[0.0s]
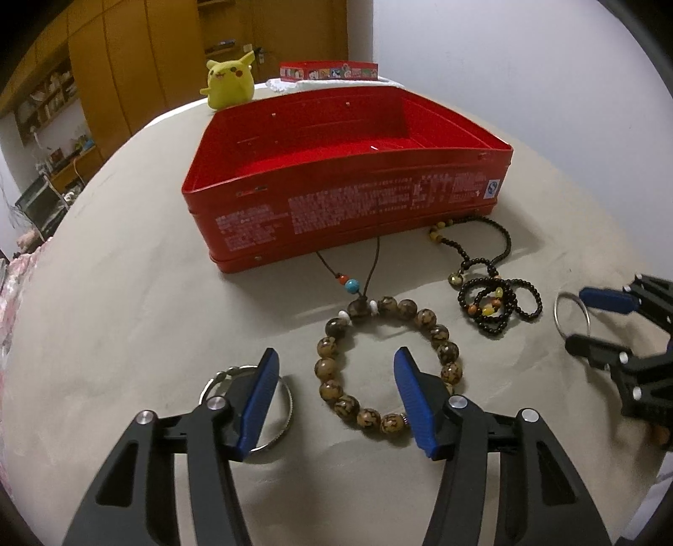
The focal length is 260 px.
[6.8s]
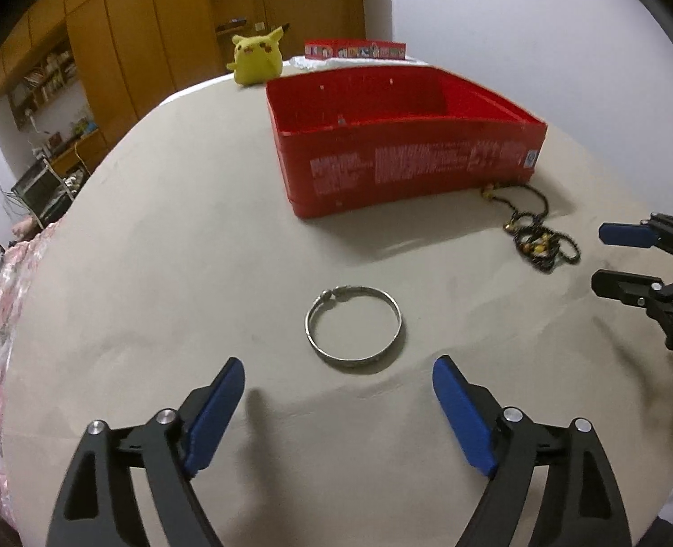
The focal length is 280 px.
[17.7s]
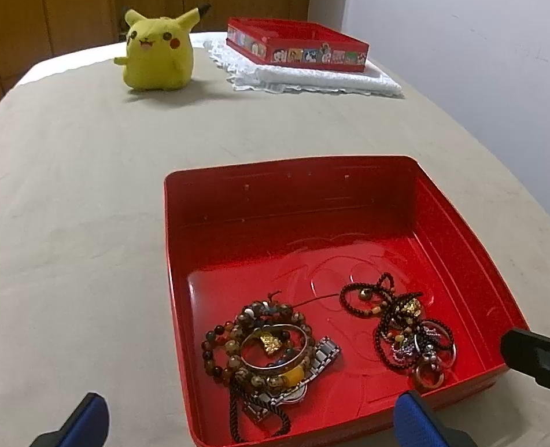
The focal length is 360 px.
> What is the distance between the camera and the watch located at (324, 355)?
245 millimeters
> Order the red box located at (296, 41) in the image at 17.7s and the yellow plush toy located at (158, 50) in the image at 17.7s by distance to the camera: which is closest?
the yellow plush toy
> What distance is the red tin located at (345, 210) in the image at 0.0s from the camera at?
155 millimeters
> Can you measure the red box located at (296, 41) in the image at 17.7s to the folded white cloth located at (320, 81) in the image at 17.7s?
95 millimeters
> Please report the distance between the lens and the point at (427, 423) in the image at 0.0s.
69 millimeters
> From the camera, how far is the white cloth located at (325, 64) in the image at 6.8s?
546 millimeters
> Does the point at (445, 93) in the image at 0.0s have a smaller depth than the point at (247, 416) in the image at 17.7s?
no
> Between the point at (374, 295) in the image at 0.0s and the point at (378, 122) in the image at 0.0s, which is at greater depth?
the point at (378, 122) in the image at 0.0s
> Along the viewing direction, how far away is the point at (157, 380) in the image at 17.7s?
224 millimeters
